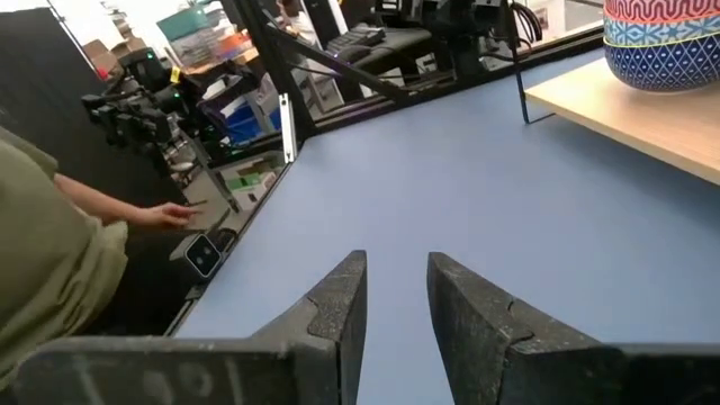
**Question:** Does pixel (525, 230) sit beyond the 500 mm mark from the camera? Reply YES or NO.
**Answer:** NO

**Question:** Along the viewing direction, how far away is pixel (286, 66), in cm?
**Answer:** Maybe 73.8 cm.

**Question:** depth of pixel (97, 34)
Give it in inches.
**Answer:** Depth: 94.3 in.

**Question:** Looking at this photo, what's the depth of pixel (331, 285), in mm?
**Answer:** Looks like 81 mm.

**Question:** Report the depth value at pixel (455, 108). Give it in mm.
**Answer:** The depth is 632 mm.

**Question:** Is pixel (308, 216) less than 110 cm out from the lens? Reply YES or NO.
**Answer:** YES

